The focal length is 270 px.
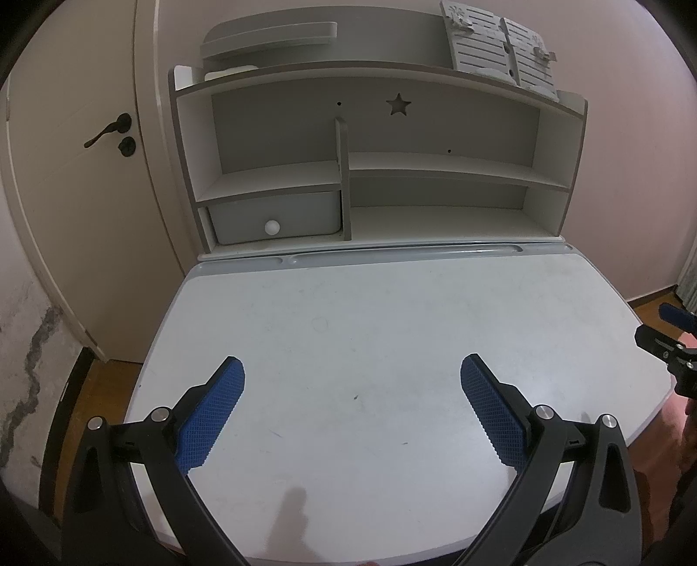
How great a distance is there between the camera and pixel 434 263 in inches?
15.73

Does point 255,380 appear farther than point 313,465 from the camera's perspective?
Yes

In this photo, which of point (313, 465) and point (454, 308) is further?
point (454, 308)

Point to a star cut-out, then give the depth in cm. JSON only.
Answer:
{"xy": [399, 105], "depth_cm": 42.6}

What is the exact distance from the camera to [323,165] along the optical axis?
1.522 ft

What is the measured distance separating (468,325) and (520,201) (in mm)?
465

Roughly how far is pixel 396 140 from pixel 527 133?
0.327 meters

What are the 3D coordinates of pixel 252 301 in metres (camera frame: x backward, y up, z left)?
(-0.346, -0.025, 0.131)

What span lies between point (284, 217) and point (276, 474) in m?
0.363

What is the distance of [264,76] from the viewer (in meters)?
0.284

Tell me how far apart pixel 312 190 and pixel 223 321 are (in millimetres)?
228

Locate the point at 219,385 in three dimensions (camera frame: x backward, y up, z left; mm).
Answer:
(-84, -37, 47)

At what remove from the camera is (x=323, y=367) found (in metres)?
0.265

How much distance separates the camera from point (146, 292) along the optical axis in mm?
682

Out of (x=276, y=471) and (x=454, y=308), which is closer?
(x=276, y=471)

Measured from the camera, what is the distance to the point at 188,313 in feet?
1.074

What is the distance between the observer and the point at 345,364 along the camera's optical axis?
0.267 m

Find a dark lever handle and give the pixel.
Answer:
(109, 128)

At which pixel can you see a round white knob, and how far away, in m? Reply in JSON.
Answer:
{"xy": [273, 226], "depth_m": 0.423}

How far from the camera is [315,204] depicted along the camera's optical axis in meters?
0.407
